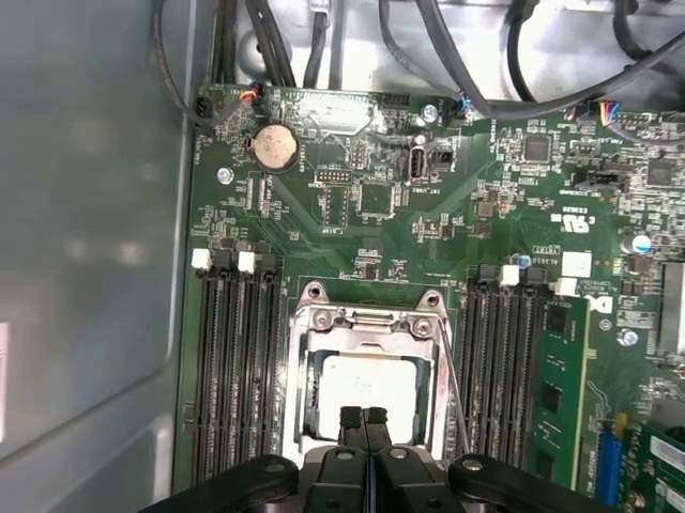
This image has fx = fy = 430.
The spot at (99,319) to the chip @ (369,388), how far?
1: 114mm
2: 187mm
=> 1
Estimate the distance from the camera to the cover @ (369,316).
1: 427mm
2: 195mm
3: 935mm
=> 2
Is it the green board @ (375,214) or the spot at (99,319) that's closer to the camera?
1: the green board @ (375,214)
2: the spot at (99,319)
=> 2
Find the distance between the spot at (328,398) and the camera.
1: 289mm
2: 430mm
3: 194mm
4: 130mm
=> 3
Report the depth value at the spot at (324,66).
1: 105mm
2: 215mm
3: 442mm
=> 2
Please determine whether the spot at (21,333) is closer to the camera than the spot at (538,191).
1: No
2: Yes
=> 2
